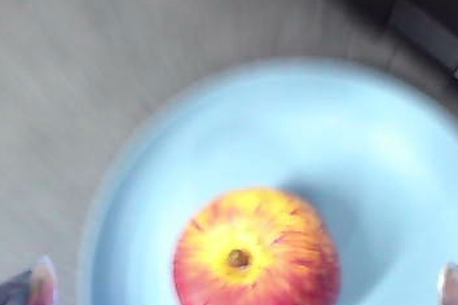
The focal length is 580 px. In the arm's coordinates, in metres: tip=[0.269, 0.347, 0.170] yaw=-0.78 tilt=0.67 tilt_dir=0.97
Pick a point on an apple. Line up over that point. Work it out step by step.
Apple: pixel (258, 270)
Going straight down, the gripper lands at: (278, 302)
Gap right in the picture ≈ -0.008 m
Gap up in the picture ≈ 0.012 m
Picture right, in the arm's axes = (cos(yaw), sin(yaw)) = (cos(-0.78), sin(-0.78)) = (0.711, -0.703)
Picture up, in the arm's axes = (-sin(yaw), cos(yaw)) = (0.703, 0.711)
Move = gap right * picture right + gap up * picture up = -0.008 * (0.711, -0.703) + 0.012 * (0.703, 0.711) = (0.003, 0.014) m
New position = tip + move = (0.269, 0.347) + (0.003, 0.014) = (0.272, 0.361) m
Distance to move = sqrt(0.003^2 + 0.014^2) = 0.014 m
Lined up to begin with (within 0.02 m)? 0.014 < 0.02, so yes
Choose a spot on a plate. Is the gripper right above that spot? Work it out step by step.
Plate: pixel (396, 195)
Going straight down, the gripper lands at: (278, 302)
Gap right in the picture ≈ 0.052 m
Gap up in the picture ≈ 0.054 m
Picture right, in the arm's axes = (cos(yaw), sin(yaw)) = (cos(-0.78), sin(-0.78)) = (0.711, -0.703)
Picture up, in the arm's axes = (-sin(yaw), cos(yaw)) = (0.703, 0.711)
Move = gap right * picture right + gap up * picture up = 0.052 * (0.711, -0.703) + 0.054 * (0.703, 0.711) = (0.075, 0.002) m
New position = tip + move = (0.269, 0.347) + (0.075, 0.002) = (0.344, 0.349) m
Distance to move = sqrt(0.075^2 + 0.002^2) = 0.075 m
Lined up (within 0.02 m)? 0.075 >= 0.02, so no
